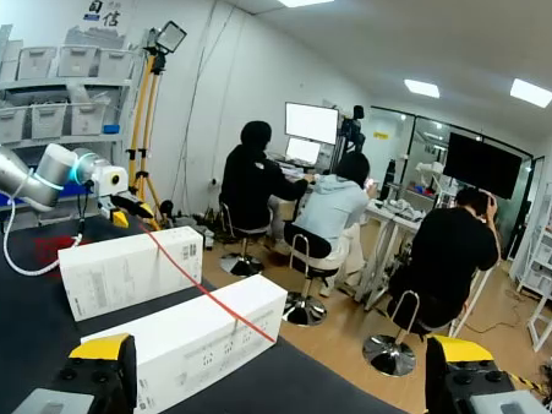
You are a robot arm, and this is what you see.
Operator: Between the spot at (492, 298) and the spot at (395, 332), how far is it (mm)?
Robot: 1922 mm.
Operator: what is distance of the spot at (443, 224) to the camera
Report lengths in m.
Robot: 1.038 m.
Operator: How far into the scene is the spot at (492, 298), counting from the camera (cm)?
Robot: 218.7 cm.
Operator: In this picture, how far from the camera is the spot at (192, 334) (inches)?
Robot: 9.5 in.
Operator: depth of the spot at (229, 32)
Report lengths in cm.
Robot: 253.1 cm.
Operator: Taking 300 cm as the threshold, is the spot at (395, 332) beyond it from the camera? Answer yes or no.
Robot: No.
